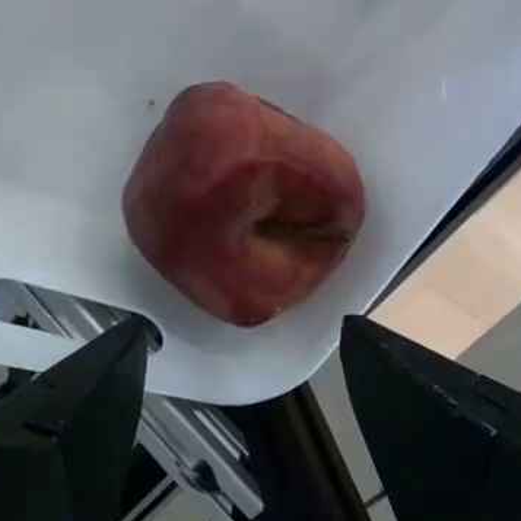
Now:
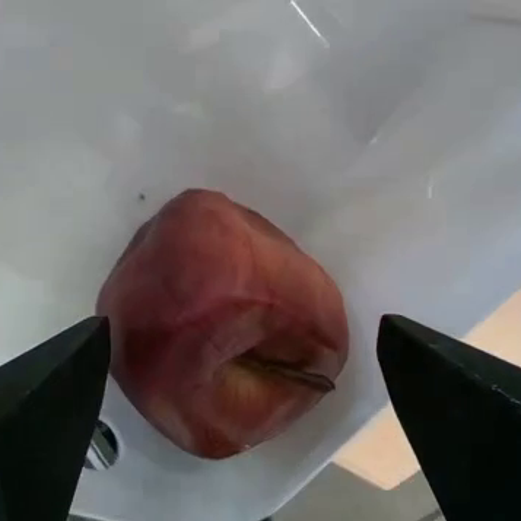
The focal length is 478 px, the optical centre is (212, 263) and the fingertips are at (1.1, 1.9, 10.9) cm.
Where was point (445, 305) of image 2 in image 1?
[451, 150]
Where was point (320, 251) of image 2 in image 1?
[334, 131]
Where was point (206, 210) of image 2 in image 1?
[212, 92]
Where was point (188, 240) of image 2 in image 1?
[198, 118]
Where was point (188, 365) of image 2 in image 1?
[213, 235]
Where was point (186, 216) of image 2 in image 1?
[193, 101]
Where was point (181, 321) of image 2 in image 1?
[200, 191]
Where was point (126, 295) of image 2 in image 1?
[147, 184]
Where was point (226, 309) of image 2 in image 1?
[240, 173]
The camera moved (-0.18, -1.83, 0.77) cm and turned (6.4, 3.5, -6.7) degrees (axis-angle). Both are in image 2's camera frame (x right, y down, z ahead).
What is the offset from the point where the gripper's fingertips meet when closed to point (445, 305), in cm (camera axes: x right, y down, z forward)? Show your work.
In image 1: (451, 150)
Lens distortion: small
Without the rotation = (451, 150) rotated by (-6.4, -3.5, 6.7) degrees = (420, 233)
Shift in y = 233 - 305 = -72 px
Pixels from centre = 233 - 263 = -30 px
Depth = (focal length × move down - pixels from centre × move ahead) / shift = (478 × (-1.83) - (-30) × 0.77) / (-72) = (-874.74 - (-23.1)) / (-72) = -851.64 / (-72) = 11.8 cm
Right of the camera = (x - centre x) × depth / focal length = (445 - 212) × 11.8 / 478 = 5.8 cm
Down from the camera = (y - centre y) × depth / focal length = (305 - 263) × 11.8 / 478 = 1.0 cm
From the fingertips = (right, down, depth) - fingertips = (5.8, 1.0, 11.8) - (1.1, 1.9, 10.9) = (4.7, -0.9, 0.9) cm
Between the fingers? maybe
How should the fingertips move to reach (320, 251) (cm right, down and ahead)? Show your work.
In image 1: (334, 131)
Lens distortion: small
Without the rotation = (334, 131) rotated by (-6.4, -3.5, 6.7) degrees = (312, 201)
Shift in y = 201 - 251 = -50 px
Pixels from centre = 201 - 263 = -62 px
Depth = (focal length × move down - pixels from centre × move ahead) / shift = (478 × (-1.83) - (-62) × 0.77) / (-50) = (-874.74 - (-47.74)) / (-50) = -827 / (-50) = 16.5 cm
Right of the camera = (x - centre x) × depth / focal length = (320 - 212) × 16.5 / 478 = 3.7 cm
Down from the camera = (y - centre y) × depth / focal length = (251 - 263) × 16.5 / 478 = -0.4 cm
From the fingertips = (right, down, depth) - fingertips = (3.7, -0.4, 16.5) - (1.1, 1.9, 10.9) = (2.6, -2.3, 5.6) cm
Between the fingers? no
